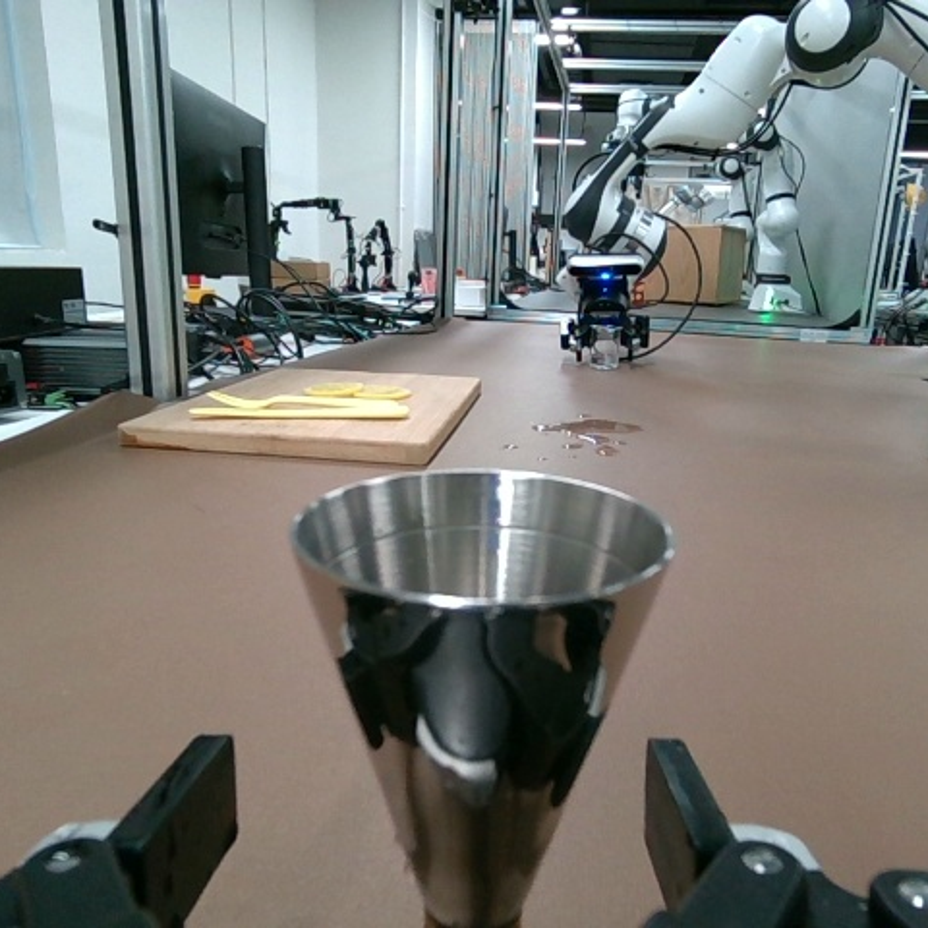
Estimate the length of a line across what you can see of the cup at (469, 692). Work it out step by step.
Real size ≈ 3.5 cm
Edge pixels: (362, 731), (640, 631)
Apparent size = √((640 - 362)² + (731 - 631)²) = 295 px
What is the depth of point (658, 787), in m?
0.135
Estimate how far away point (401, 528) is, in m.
0.109
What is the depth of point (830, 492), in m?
0.530
